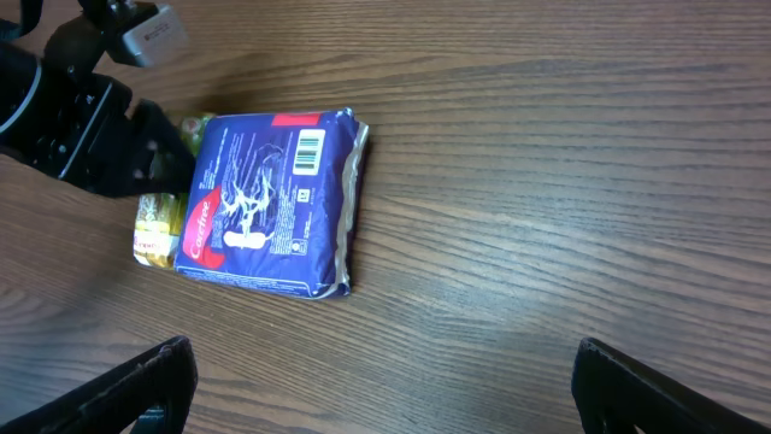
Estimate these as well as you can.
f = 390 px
- Should you shift left or right to be lined up with the packet seen at (277, 180)?
- Left
- Should you shift left or right to be lined up with the barcode seen at (311, 136)?
- Left
- Tell me the distance from the viewpoint to the barcode seen at (311, 136). (Unit: cm) Roughly is fine. Don't use digits.
- Twenty-seven centimetres
- What's the tool-frame vertical offset between the gripper's line and the barcode seen at (311, 136)? (Unit: cm) Roughly is fine. Don't use digits.
- One centimetre up
- How far does the TCP still need to travel forward to reach the level of the packet seen at (277, 180)? (Unit: cm) Roughly is fine. Don't use digits.
- Eighteen centimetres
